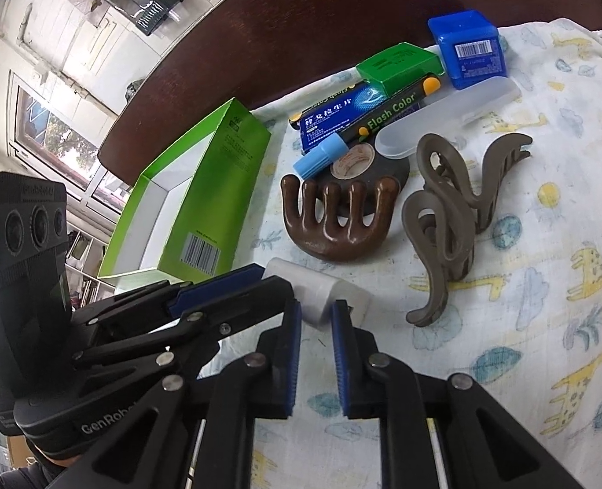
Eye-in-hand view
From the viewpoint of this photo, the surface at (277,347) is nine centimetres away.
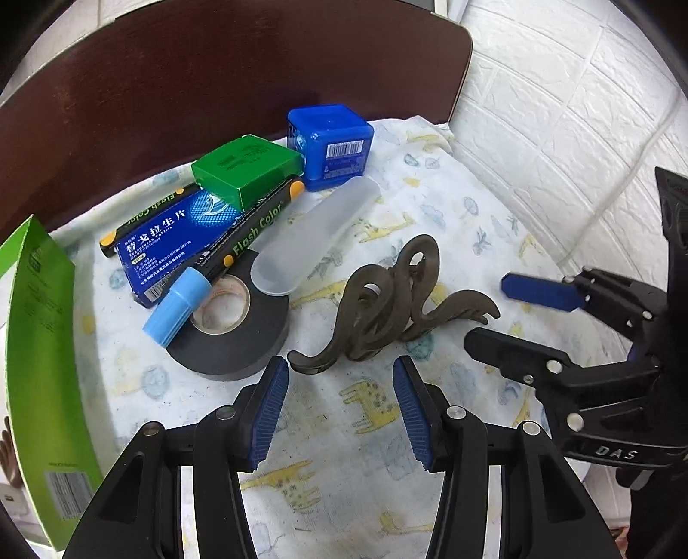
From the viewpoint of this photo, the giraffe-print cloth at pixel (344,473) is eleven centimetres away.
